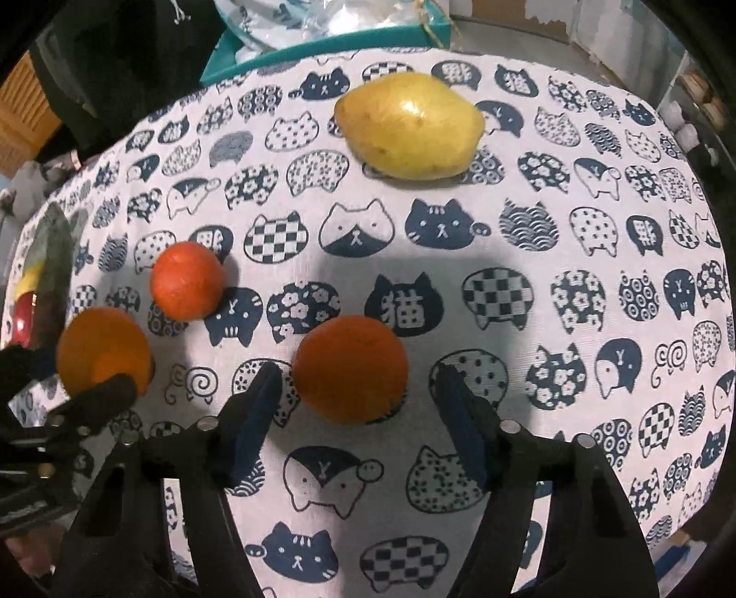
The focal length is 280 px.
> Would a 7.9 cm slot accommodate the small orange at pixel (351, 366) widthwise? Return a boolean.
True
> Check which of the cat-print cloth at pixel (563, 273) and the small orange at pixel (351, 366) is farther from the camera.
The cat-print cloth.
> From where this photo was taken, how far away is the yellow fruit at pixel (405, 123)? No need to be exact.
11 cm.
